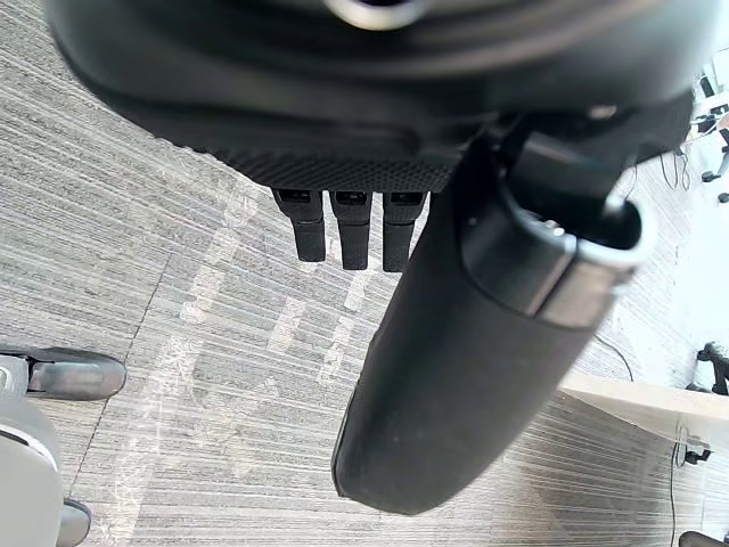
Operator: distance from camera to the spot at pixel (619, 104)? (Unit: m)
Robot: 0.042
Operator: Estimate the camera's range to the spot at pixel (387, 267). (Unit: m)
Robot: 0.170
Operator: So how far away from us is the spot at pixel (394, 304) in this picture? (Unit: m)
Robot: 0.062
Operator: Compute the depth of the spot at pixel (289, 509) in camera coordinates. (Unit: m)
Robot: 0.643
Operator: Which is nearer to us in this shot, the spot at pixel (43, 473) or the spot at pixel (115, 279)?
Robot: spot at pixel (43, 473)
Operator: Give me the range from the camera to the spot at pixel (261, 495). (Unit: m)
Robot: 0.616
